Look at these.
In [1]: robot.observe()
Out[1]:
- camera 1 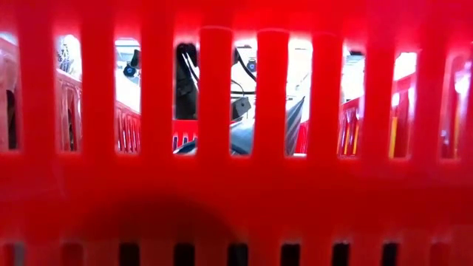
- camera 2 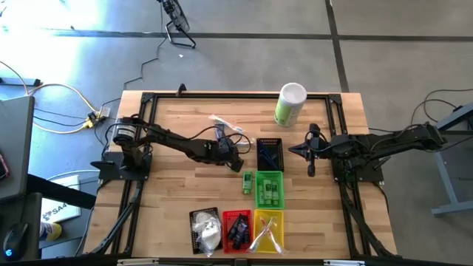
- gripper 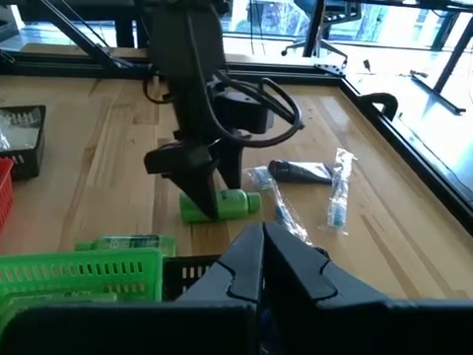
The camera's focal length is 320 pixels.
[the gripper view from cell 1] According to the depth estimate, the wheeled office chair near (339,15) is 2.91 meters from the camera.
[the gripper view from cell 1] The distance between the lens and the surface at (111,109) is 0.55 meters.
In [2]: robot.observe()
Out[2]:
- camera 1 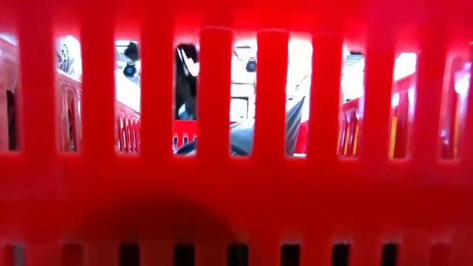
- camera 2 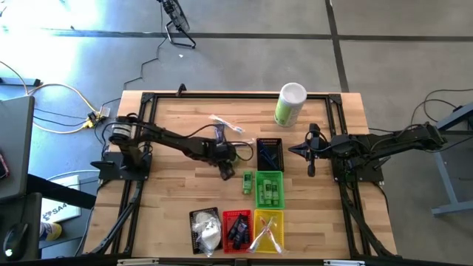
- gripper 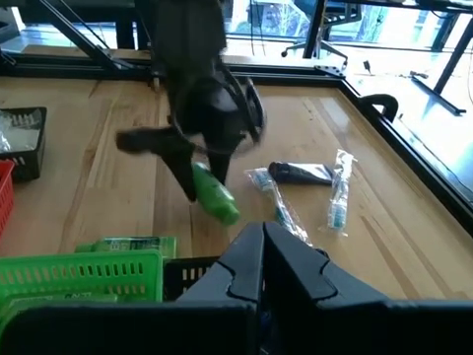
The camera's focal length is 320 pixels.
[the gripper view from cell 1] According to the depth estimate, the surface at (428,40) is 3.56 meters from the camera.
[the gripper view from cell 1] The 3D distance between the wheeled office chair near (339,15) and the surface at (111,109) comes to 2.96 meters.
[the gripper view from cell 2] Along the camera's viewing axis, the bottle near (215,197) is 0.37 meters out.
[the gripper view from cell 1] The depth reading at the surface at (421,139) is 2.31 meters.
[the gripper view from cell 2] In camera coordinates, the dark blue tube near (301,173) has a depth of 0.45 meters.
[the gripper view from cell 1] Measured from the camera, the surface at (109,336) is 0.03 meters away.
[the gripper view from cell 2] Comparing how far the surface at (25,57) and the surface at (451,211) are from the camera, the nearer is the surface at (451,211).
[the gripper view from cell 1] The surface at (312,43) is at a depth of 2.61 meters.
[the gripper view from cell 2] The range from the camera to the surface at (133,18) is 0.94 meters.
